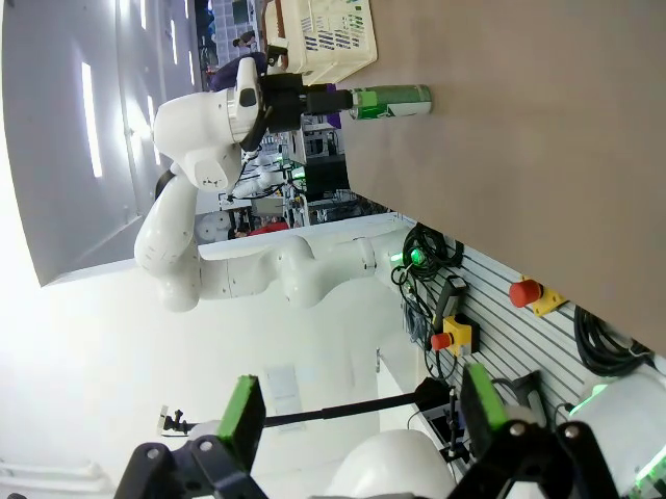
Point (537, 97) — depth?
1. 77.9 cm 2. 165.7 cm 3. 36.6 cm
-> 3
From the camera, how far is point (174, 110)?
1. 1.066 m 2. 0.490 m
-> 2
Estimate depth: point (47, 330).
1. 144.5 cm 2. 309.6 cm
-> 1
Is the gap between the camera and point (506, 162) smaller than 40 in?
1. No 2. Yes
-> 2
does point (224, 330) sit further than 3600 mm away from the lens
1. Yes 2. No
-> 2
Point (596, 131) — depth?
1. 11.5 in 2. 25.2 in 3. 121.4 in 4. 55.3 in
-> 1
